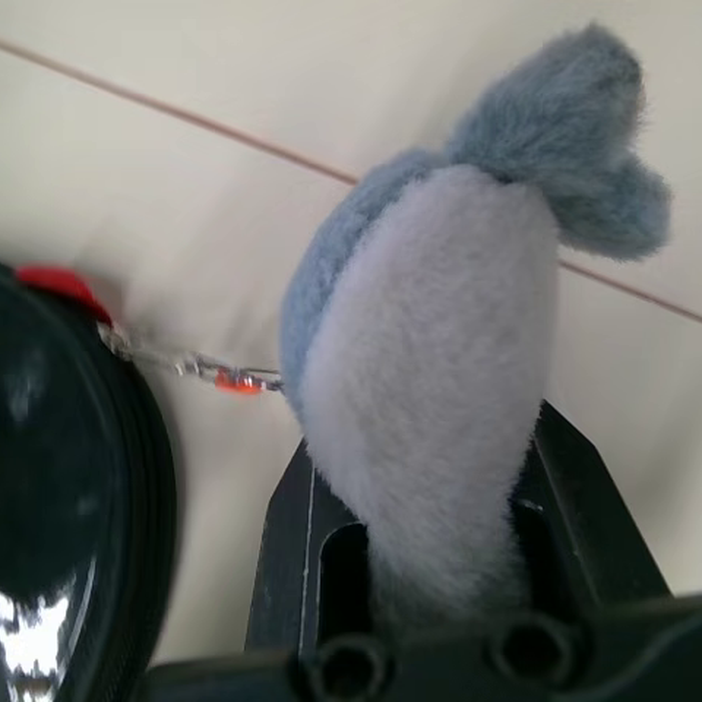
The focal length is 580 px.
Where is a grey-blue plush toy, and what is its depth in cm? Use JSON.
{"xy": [419, 313], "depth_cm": 5.8}
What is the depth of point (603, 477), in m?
0.066
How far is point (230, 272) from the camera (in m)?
0.155
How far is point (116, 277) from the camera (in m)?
0.155
